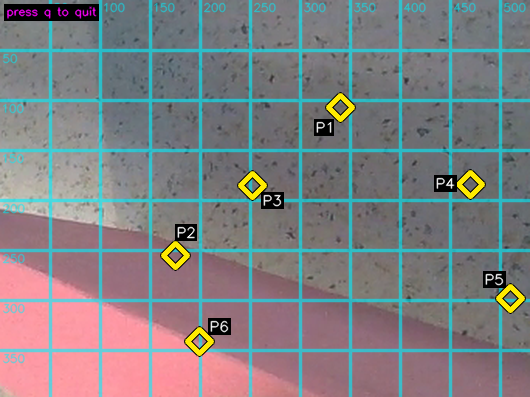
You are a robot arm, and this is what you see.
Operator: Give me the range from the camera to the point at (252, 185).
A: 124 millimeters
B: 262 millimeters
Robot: B
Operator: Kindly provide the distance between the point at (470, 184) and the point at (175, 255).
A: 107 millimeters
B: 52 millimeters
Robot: A
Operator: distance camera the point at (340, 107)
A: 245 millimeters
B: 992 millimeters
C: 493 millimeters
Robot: A
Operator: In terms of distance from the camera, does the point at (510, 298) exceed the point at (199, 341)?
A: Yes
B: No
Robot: A
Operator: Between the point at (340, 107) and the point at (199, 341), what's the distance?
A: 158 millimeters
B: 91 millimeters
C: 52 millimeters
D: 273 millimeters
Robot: A
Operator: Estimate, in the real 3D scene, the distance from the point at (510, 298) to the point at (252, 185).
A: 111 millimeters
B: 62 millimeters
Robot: A
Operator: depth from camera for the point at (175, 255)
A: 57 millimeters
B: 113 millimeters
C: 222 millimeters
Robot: C
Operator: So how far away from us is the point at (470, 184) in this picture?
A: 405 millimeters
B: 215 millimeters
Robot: B
